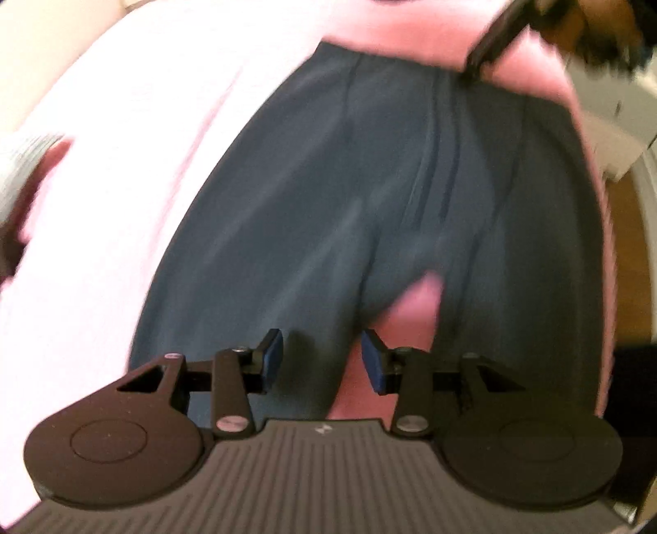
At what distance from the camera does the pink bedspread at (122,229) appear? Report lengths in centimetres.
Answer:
23.8
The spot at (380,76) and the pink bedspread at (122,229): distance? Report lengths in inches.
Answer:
11.4
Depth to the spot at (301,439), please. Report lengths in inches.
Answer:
2.3
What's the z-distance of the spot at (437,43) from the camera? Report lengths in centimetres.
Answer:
28.1
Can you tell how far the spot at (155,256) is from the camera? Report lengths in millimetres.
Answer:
222
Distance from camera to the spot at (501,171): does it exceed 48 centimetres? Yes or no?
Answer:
No
